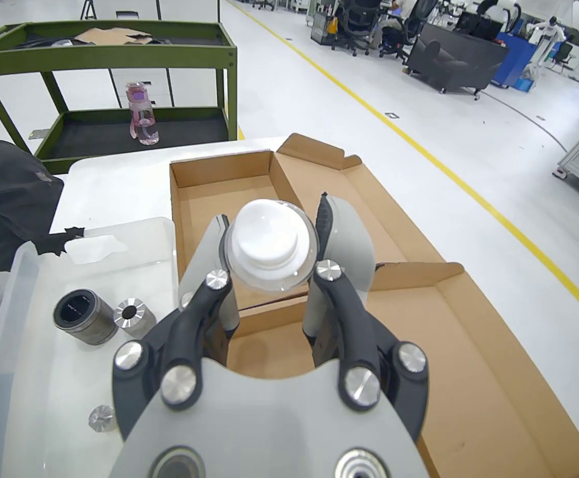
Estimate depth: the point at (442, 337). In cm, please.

37 centimeters

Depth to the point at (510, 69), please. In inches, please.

130 inches

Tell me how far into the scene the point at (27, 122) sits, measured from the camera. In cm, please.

153 centimeters

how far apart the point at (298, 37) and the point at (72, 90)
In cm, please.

350 centimeters

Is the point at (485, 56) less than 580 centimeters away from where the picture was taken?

Yes

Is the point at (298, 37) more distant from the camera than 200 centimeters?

Yes

